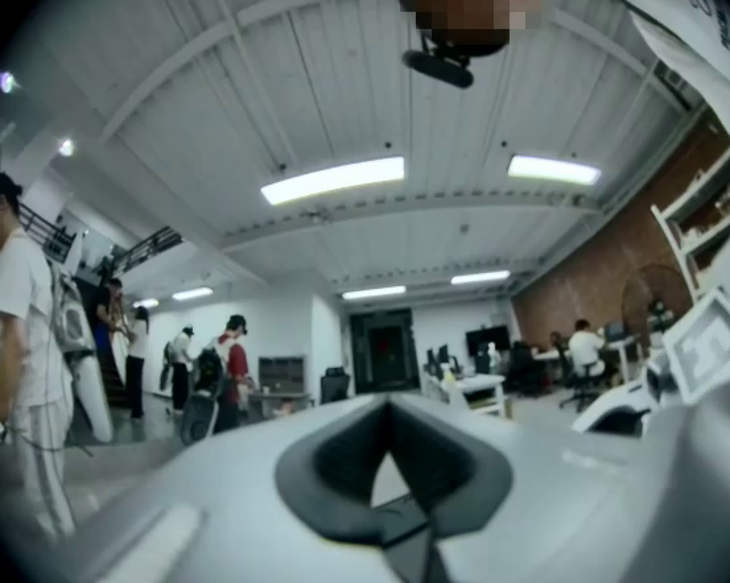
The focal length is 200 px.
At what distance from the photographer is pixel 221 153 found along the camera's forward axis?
143.5 cm

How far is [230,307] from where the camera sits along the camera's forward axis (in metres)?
3.48

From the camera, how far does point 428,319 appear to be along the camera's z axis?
15.480 feet

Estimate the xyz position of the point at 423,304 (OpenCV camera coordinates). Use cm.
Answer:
(146.6, 31.6, 485.9)

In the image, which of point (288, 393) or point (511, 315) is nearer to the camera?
point (288, 393)

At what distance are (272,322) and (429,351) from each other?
3031mm

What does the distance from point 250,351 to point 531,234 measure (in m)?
5.30

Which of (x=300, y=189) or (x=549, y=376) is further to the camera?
(x=549, y=376)

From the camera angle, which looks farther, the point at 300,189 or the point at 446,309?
the point at 446,309

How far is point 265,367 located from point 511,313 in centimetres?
575.2

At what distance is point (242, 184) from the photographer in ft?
5.92

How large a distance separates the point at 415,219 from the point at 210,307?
417.4 centimetres

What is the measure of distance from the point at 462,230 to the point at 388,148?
5.704 feet

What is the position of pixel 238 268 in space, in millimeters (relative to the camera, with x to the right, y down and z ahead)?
(-2011, -374, 2897)

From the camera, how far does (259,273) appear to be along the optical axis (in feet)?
10.85

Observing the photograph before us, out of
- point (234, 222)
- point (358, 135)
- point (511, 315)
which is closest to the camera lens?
point (358, 135)

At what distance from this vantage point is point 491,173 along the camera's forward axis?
176.0 cm

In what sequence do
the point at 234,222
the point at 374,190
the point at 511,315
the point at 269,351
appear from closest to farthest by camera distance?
1. the point at 374,190
2. the point at 234,222
3. the point at 269,351
4. the point at 511,315

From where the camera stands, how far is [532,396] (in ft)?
8.80

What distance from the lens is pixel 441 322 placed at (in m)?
4.64

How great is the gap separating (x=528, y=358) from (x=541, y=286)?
173.1 centimetres

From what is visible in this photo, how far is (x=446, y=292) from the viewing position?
15.049 ft

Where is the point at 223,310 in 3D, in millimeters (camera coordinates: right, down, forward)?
(-2772, 354, 3486)
